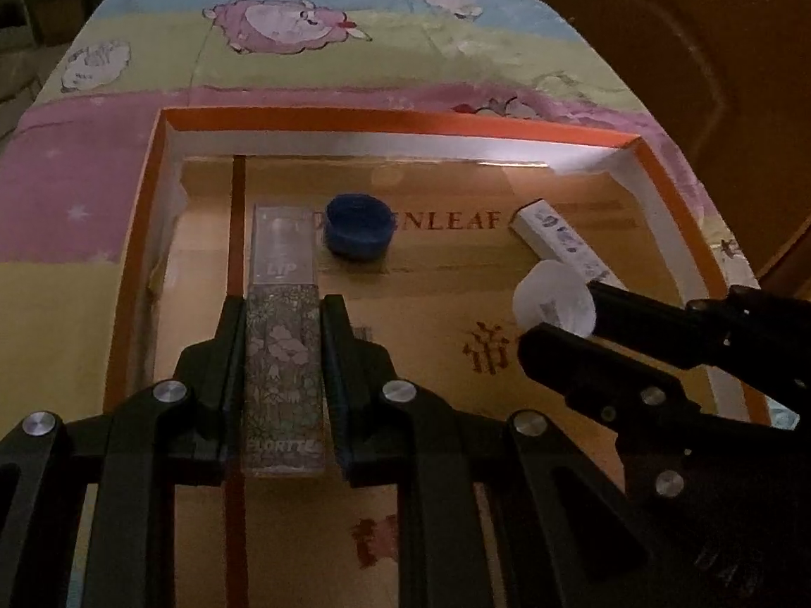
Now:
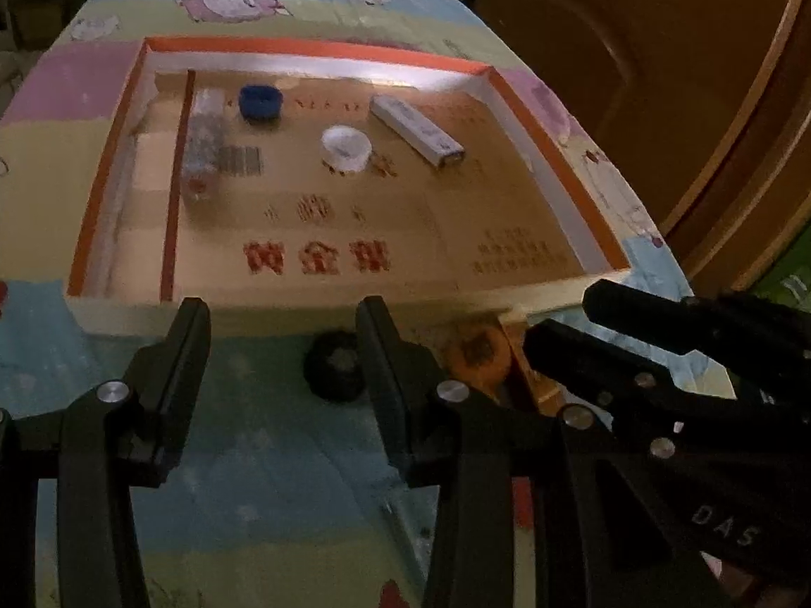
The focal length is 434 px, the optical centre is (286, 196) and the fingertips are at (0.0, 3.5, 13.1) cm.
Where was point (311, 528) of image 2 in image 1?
out of view
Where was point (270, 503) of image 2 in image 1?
out of view
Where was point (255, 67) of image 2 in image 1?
[338, 151]
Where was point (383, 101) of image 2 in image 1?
[533, 216]
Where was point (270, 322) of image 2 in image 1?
out of view
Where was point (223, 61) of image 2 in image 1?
[288, 142]
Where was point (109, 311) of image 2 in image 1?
out of view
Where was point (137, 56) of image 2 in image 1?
[153, 139]
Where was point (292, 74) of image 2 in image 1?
[393, 159]
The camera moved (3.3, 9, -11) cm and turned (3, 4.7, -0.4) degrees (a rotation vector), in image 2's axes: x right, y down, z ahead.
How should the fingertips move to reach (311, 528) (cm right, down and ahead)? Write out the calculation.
Same point in image 1: out of view, so can't triangulate
Depth ≈ 12.8 cm
Right of the camera ≈ 0.9 cm
Down from the camera ≈ 12.5 cm
From the fingertips = (right, down, depth) - fingertips = (0.9, 12.5, 12.8) - (0.0, 3.5, 13.1) = (0.9, 9.0, -0.3) cm
Between the fingers? no
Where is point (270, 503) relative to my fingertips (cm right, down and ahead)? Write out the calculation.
Same point in image 1: out of view, so can't triangulate
Depth ≈ 13.4 cm
Right of the camera ≈ -0.6 cm
Down from the camera ≈ 11.6 cm
From the fingertips = (right, down, depth) - fingertips = (-0.6, 11.6, 13.4) - (0.0, 3.5, 13.1) = (-0.6, 8.1, 0.3) cm
Between the fingers? no
